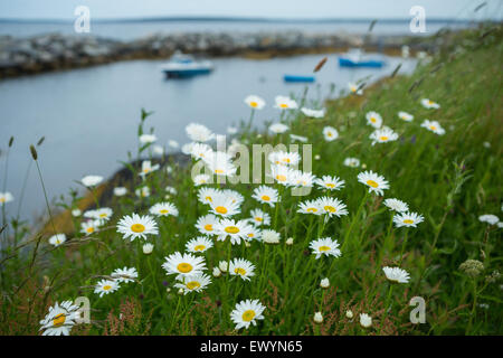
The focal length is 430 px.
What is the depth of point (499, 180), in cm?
75.3
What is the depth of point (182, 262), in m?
0.520
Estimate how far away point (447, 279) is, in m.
0.679
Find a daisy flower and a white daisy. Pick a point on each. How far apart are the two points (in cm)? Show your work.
Daisy flower: at (183, 264), depth ≈ 51.7 cm
White daisy: at (136, 226), depth ≈ 53.8 cm
Difference across the image ≈ 7.5 cm
Depth difference = 53.8 - 51.7 = 2.1 cm
Total distance = √(difference across the image² + depth difference²) = √(7.5² + 2.1²) = 7.8 cm
